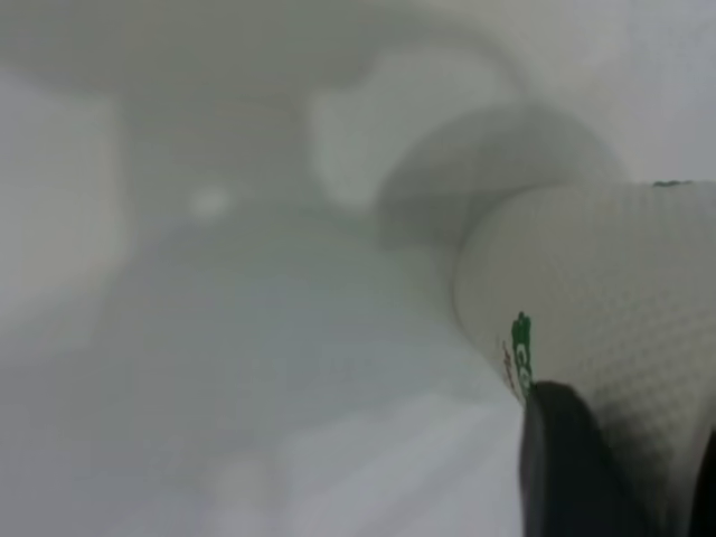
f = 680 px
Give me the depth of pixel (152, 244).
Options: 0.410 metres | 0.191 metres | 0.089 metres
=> 0.191 metres
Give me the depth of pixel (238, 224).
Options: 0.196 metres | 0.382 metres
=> 0.196 metres
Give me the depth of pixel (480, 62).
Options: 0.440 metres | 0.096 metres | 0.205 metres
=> 0.205 metres
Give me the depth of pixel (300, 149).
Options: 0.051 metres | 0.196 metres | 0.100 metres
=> 0.196 metres
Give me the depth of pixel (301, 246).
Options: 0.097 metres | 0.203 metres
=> 0.203 metres
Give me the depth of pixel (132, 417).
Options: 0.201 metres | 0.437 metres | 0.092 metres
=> 0.201 metres
